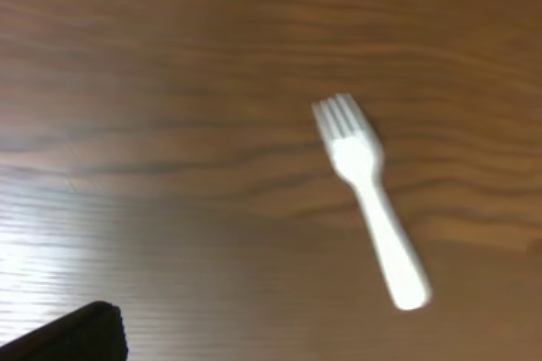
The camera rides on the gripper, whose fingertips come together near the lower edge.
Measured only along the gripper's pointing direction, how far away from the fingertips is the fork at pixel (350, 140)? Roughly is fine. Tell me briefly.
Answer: Around 20 cm to go.
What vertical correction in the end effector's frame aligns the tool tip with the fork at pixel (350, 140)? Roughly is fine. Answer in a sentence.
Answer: Move the gripper 3 cm down.
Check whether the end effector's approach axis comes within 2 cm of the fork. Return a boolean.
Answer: false
